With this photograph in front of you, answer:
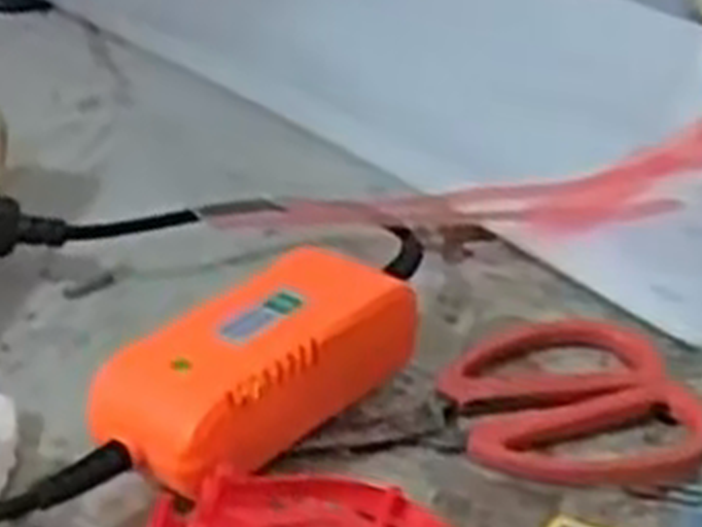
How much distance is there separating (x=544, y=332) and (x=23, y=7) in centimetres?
37.6

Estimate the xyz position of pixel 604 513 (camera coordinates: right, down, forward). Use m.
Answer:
(0.082, 0.082, 0.495)

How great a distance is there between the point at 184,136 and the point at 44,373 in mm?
165

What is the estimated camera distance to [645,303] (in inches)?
22.97

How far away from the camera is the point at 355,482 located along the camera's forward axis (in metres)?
0.484

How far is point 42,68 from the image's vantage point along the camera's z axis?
731mm

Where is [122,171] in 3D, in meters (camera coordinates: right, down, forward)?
(-0.100, -0.040, 0.652)

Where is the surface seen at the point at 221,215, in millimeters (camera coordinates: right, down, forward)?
(-53, -20, 607)

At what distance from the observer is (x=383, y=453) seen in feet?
1.658

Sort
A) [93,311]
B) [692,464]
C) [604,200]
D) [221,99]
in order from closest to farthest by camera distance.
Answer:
[692,464] < [93,311] < [604,200] < [221,99]

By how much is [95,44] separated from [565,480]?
1.229ft

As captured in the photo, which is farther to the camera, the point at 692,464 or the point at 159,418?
the point at 692,464

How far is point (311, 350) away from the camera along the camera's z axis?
1.608ft

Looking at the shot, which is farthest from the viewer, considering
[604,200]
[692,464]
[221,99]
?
[221,99]

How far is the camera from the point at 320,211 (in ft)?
1.961

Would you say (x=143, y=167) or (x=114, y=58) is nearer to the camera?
(x=143, y=167)

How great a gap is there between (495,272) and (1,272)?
0.197m

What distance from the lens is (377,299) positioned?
52.7 cm

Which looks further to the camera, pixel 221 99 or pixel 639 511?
pixel 221 99

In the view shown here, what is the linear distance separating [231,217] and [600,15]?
0.305 metres

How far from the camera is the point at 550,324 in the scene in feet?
1.893

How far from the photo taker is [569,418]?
0.524 meters

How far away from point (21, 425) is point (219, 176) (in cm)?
18.1
